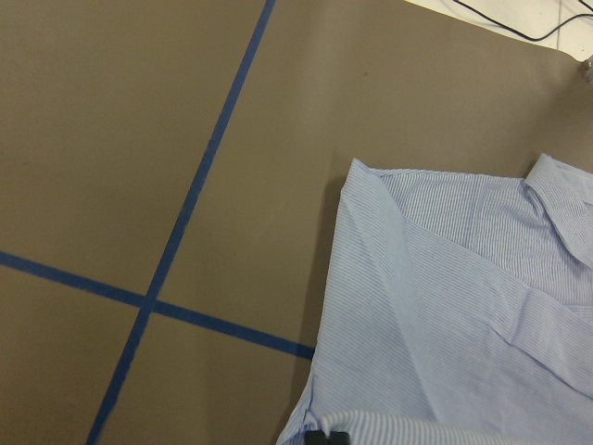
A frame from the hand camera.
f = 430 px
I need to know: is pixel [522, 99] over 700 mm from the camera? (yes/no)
no
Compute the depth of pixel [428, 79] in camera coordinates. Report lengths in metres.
0.400 m
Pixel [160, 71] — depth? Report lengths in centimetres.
34.9 cm
